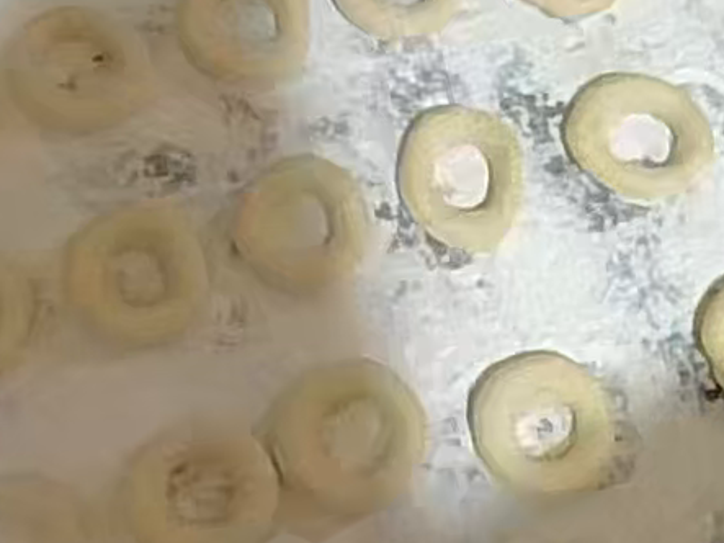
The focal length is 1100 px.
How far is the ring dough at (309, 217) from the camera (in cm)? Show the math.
Edge pixels: (307, 155), (307, 295)
Real size ≈ 7.3 cm
Size in the image = 295 − 155 = 140 px
Distance = focal length × real size / size in the image = 1100 × 7.3 / 140 = 57.4 cm
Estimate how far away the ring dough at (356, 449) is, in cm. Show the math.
Edge pixels: (267, 439), (426, 439)
Real size ≈ 7.8 cm
Size in the image = 426 − 267 = 159 px
Distance = focal length × real size / size in the image = 1100 × 7.8 / 159 = 54.0 cm
